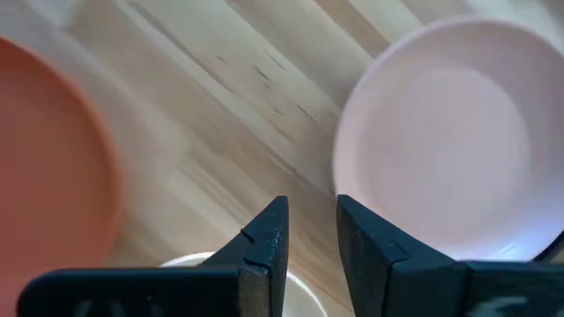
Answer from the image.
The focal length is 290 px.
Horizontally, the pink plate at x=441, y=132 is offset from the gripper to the right.
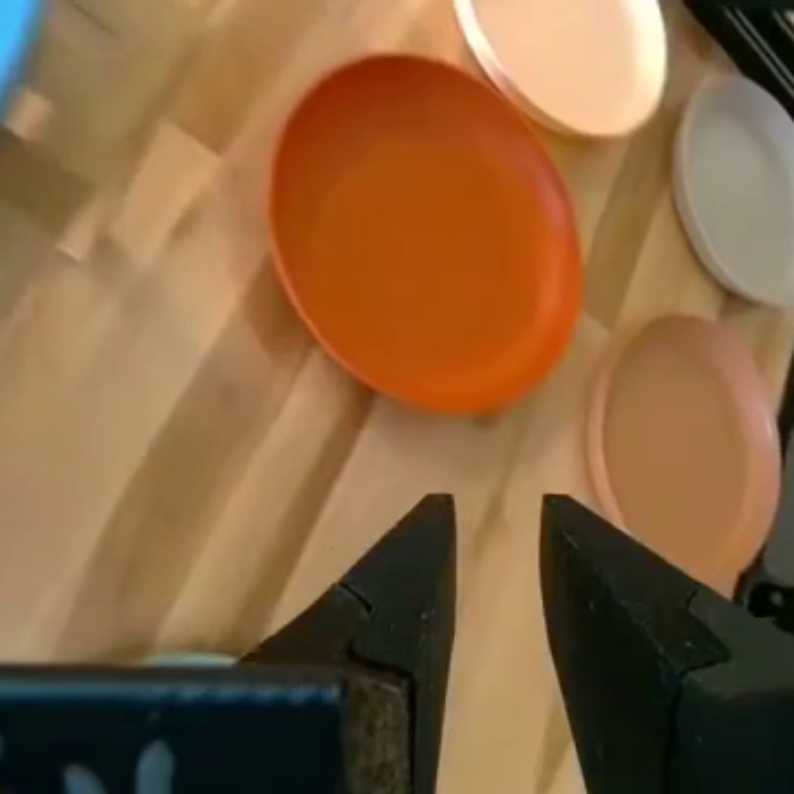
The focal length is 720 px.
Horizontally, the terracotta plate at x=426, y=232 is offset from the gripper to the left.
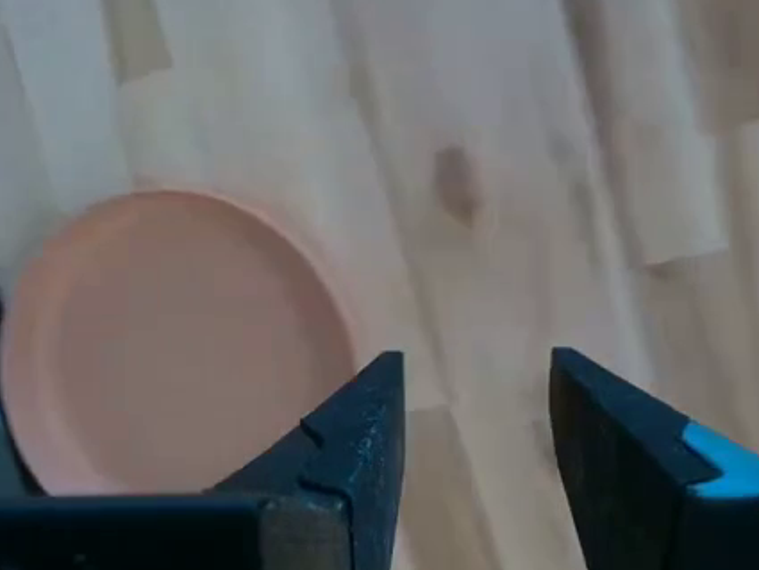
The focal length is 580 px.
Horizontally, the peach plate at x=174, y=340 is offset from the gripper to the left.
